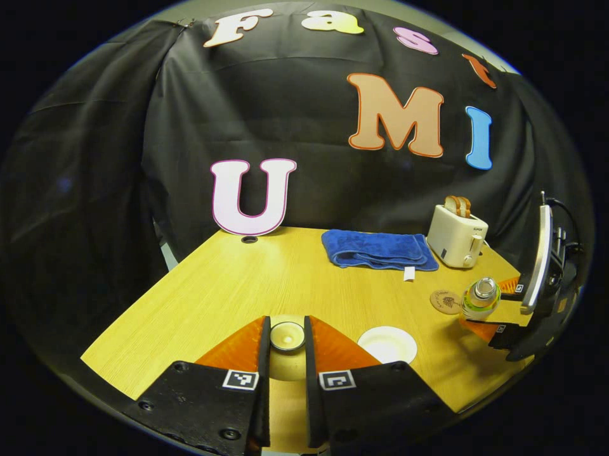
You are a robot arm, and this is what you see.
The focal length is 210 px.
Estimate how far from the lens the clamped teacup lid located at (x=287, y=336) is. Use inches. It's roughly 4.7 inches from the lens.
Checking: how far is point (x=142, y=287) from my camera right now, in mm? 594 millimeters, roughly.
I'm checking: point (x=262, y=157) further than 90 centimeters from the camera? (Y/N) N.
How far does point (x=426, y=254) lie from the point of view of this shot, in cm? Roughly 53.9 centimeters.
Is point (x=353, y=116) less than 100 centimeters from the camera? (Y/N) Y.
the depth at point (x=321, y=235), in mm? 684 millimeters or so.
